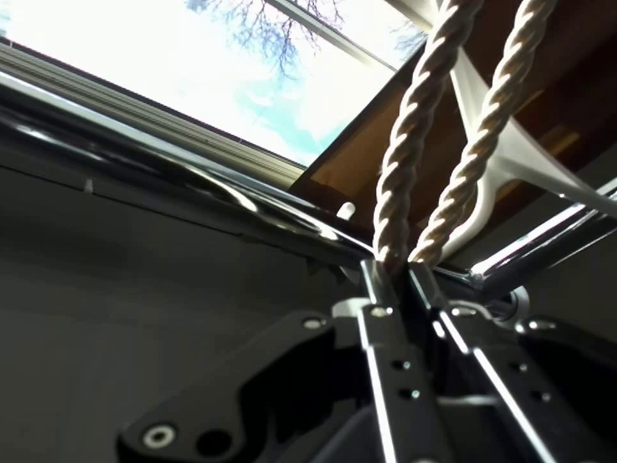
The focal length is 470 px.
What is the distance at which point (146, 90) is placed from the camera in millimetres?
1051

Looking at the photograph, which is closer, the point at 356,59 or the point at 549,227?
the point at 549,227

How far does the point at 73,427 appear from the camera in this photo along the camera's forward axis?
0.935 meters

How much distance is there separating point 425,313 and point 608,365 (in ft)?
0.151

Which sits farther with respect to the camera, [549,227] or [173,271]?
[173,271]

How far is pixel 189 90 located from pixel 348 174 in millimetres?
417

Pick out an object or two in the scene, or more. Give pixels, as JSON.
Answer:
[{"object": "white coat hanger", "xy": [514, 155]}]

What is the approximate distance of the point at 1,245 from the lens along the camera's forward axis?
38.28 inches

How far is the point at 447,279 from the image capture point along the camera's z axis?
0.939 ft

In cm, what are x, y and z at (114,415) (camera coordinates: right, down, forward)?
(-40.9, 38.7, 98.9)

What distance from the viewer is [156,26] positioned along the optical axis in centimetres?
94.9

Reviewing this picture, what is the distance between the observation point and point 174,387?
1090 mm

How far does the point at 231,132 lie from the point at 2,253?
22.05 inches

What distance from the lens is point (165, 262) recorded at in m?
1.177

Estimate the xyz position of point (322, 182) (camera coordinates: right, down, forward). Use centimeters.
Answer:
(3.0, -10.1, 98.1)

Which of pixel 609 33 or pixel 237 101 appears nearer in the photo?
pixel 609 33

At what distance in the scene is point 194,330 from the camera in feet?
3.868

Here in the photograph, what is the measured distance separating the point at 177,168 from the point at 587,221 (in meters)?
0.208
